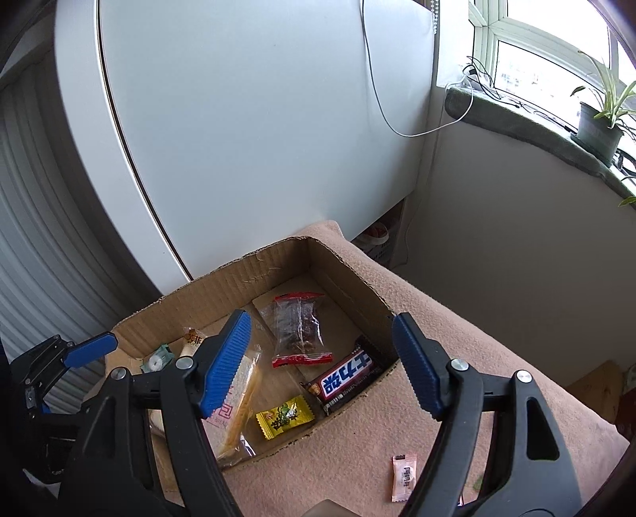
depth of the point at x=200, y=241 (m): 0.259
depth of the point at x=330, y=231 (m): 0.374
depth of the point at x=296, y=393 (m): 0.200
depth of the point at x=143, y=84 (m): 0.126
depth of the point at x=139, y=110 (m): 0.137
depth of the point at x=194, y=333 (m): 0.203
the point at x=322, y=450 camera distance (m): 0.163
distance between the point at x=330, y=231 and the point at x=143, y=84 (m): 0.315
